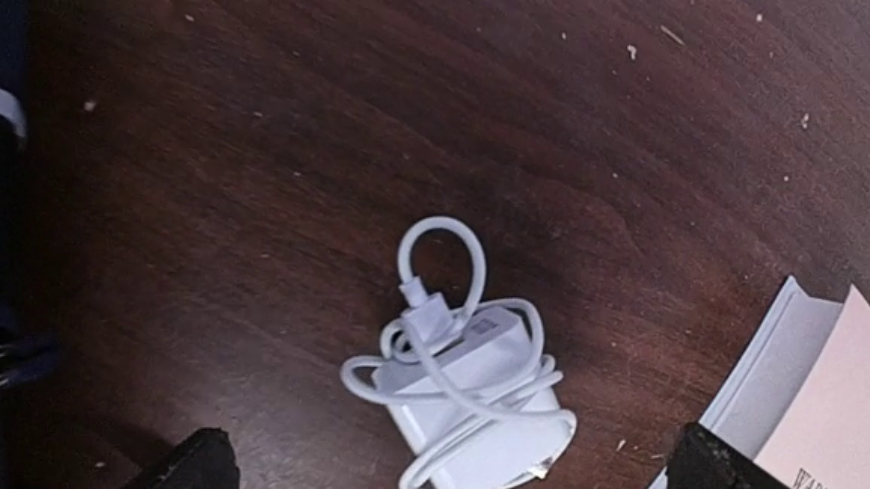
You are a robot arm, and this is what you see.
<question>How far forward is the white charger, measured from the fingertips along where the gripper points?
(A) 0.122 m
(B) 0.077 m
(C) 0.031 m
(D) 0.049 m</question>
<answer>D</answer>
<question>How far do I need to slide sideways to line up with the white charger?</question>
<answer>0.006 m to the right</answer>
